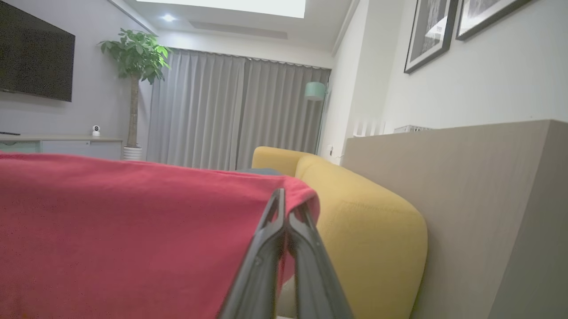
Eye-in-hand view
depth offset the potted tree near (x=133, y=57) relative to the yellow sofa near (x=364, y=230) ... 2.29 metres
the yellow sofa near (x=364, y=230) → the potted tree near (x=133, y=57) length ... 3.63 metres
3D distance between the spot at pixel (x=463, y=24) and the beige panel near (x=466, y=200) ... 0.94 metres
depth at the beige panel near (x=466, y=200) ... 0.49 metres
farther from camera (the spot at pixel (x=463, y=24) vs the spot at pixel (x=333, y=129)) ... the spot at pixel (x=333, y=129)
